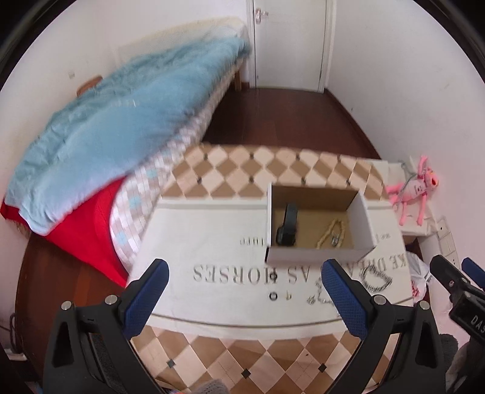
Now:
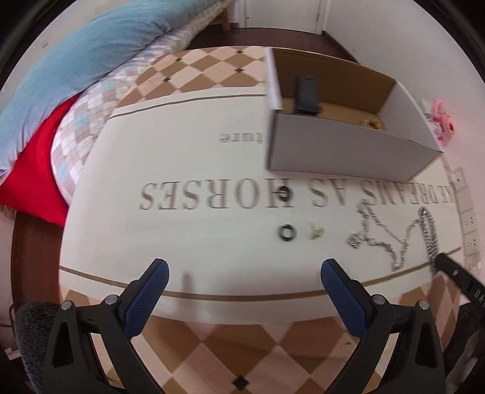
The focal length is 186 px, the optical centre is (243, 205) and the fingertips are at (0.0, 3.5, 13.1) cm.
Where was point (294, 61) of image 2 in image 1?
[286, 191]
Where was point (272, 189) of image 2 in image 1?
[267, 274]
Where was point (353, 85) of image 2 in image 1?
[326, 199]
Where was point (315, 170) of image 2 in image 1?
[292, 261]
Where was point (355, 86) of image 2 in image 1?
[327, 199]
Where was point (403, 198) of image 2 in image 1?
[351, 273]
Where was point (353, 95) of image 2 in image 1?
[326, 204]
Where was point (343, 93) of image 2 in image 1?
[319, 203]
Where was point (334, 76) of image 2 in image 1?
[312, 196]
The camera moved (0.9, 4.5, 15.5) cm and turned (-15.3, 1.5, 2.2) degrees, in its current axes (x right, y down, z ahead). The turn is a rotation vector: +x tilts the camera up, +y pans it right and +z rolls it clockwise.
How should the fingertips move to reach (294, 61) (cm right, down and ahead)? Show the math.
Match in image 1: (286, 191)
Lens distortion: too large to triangulate
Estimated depth ~ 15.5 cm
Right of the camera ~ 5.6 cm
Down from the camera ~ -16.0 cm
Offset = (right, down, depth) - fingertips = (5.6, -16.0, 15.5) - (0.0, 3.5, 13.1) = (5.6, -19.5, 2.4) cm
Is that point where the fingertips would close? no
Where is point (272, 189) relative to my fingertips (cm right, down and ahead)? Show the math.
Match in image 1: (267, 274)
Lens distortion: too large to triangulate
Estimated depth ~ 16.3 cm
Right of the camera = (x - centre x) * depth / focal length = (272 - 243) * 16.3 / 186 = 2.5 cm
Down from the camera = (y - centre y) * depth / focal length = (189 - 205) * 16.3 / 186 = -1.4 cm
Offset = (right, down, depth) - fingertips = (2.5, -1.4, 16.3) - (0.0, 3.5, 13.1) = (2.5, -4.9, 3.2) cm
Is that point where the fingertips would close? no
